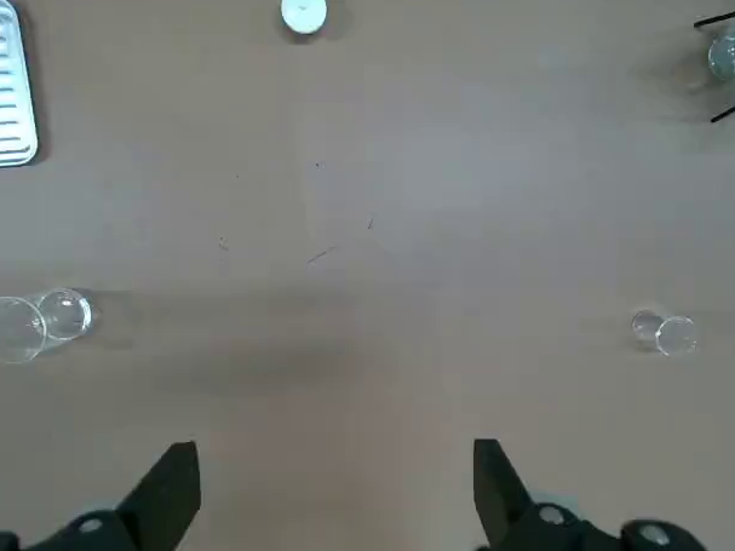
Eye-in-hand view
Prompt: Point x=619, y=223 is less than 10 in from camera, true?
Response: no

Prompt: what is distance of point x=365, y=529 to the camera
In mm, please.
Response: 648 mm

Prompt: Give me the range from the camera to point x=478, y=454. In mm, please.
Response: 136 mm

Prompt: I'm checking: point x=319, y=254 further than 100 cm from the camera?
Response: no

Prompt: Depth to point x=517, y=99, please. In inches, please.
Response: 23.0 in

